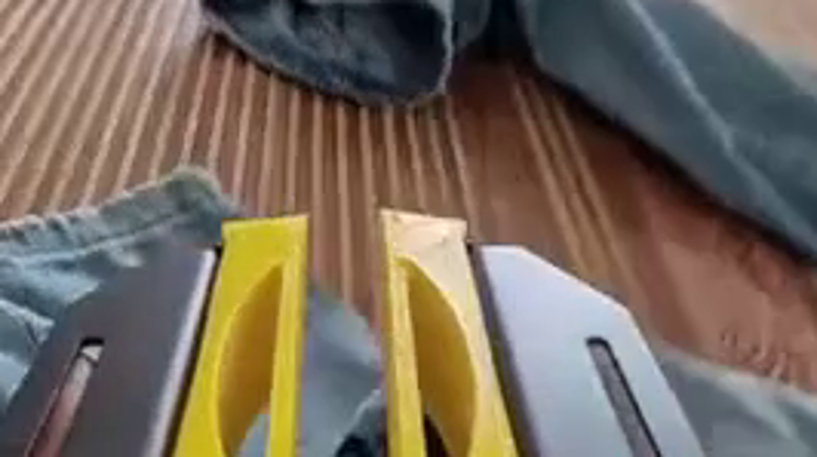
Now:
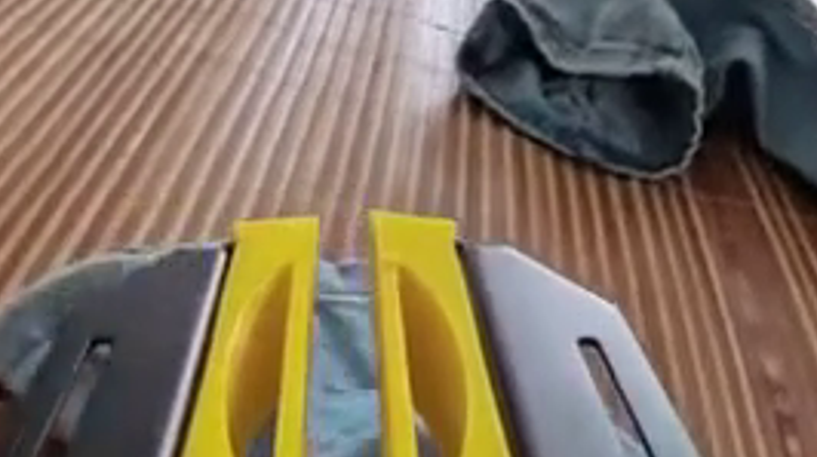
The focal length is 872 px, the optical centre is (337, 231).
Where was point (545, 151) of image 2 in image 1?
[292, 85]
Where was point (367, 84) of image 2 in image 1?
[109, 32]
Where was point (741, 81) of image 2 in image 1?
[507, 1]
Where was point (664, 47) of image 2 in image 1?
out of view
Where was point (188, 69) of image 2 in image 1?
out of view
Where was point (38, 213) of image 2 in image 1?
out of view
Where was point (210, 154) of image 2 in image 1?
out of view
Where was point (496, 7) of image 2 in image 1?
out of view
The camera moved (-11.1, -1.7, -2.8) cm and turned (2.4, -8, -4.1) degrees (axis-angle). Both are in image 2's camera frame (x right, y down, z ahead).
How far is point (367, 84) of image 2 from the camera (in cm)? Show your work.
Same point in image 1: (109, 32)
Lens distortion: too large to triangulate
Depth by eye ~ 76.0 cm
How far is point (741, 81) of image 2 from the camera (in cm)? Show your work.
Same point in image 1: (507, 1)
Lens distortion: too large to triangulate
Depth by eye ~ 78.1 cm
